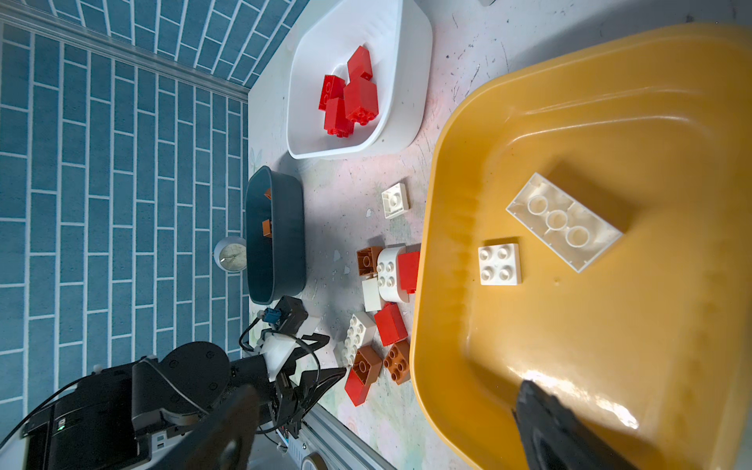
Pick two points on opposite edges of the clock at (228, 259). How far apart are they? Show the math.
True span: about 8.7 cm
Edge pixels: (228, 237), (229, 272)
Span in pixels = sqrt((229 - 228)^2 + (272 - 237)^2) = 35 px
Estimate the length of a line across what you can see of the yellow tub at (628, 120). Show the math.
True span: about 22.0 cm
Edge pixels: (581, 51), (581, 418)
Span in pixels = 418 - 51 = 367 px
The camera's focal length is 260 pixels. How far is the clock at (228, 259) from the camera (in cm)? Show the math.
Depth = focal length * true span / span in pixels = 260 * 8.7 / 35 = 64.6 cm
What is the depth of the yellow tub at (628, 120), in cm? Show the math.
Depth = focal length * true span / span in pixels = 260 * 22.0 / 367 = 15.6 cm
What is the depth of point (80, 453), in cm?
20.5
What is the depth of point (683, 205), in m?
0.153
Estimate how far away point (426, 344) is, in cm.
23.0
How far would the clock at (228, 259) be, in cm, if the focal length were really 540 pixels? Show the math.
Depth = focal length * true span / span in pixels = 540 * 8.7 / 35 = 134.2 cm
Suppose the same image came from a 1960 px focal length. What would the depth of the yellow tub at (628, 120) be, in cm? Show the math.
Depth = focal length * true span / span in pixels = 1960 * 22.0 / 367 = 117.5 cm
